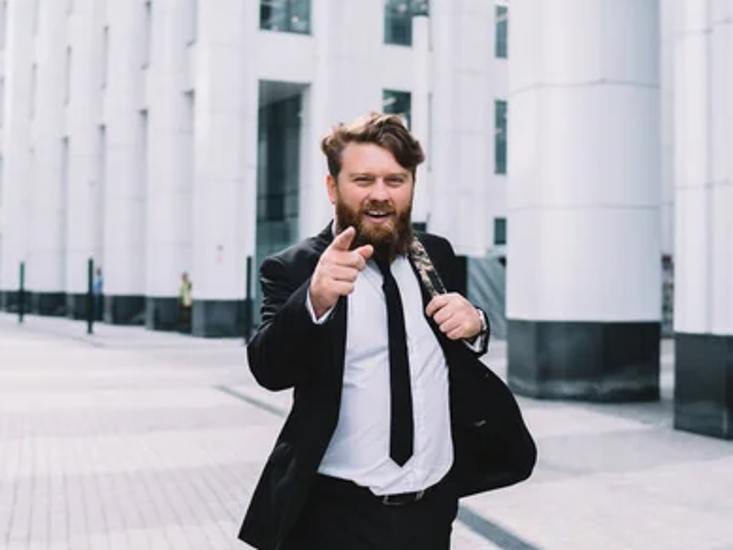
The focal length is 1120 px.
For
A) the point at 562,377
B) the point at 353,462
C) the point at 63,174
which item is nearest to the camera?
the point at 353,462

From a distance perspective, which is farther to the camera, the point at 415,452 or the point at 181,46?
the point at 181,46

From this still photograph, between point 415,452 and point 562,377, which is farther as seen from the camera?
point 562,377

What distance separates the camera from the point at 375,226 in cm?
281

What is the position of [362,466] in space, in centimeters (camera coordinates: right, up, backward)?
(-1, -49, -285)

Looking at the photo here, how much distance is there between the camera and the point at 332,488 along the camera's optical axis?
113 inches

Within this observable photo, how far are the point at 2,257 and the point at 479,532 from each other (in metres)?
43.6

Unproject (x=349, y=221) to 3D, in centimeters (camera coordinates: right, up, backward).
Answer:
(-4, 14, -284)

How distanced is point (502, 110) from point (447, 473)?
30994 mm

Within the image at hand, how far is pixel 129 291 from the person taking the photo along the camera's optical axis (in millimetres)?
35558

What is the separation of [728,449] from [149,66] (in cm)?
2626

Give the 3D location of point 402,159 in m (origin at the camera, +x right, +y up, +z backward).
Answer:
(0.09, 0.29, -2.81)

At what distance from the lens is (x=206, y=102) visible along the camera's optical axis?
93.5ft

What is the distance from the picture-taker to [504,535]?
7209 mm

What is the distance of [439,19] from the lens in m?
31.0

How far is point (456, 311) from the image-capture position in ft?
9.04

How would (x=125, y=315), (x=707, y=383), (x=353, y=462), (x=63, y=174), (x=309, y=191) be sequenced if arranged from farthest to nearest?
1. (x=63, y=174)
2. (x=125, y=315)
3. (x=309, y=191)
4. (x=707, y=383)
5. (x=353, y=462)

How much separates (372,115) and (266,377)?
2.41 feet

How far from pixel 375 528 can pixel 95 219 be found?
3783cm

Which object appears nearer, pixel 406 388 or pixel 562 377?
pixel 406 388

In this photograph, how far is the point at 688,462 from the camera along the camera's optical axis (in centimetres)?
982

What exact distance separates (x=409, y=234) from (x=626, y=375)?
12085mm

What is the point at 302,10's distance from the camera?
29.9m
